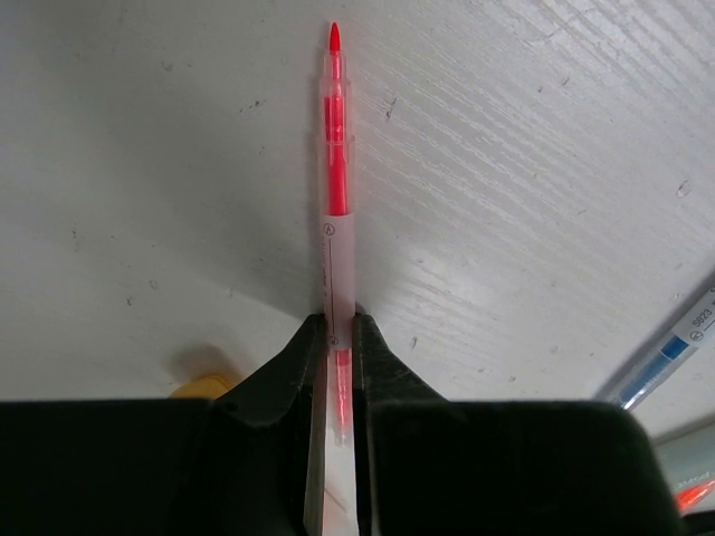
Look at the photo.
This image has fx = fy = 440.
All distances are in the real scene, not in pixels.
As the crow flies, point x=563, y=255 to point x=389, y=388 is 84 millimetres.
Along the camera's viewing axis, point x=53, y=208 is 126 millimetres out.
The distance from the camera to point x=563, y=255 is 137 millimetres.
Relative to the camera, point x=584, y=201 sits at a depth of 127 millimetres.
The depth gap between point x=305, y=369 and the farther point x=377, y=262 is 43 millimetres.
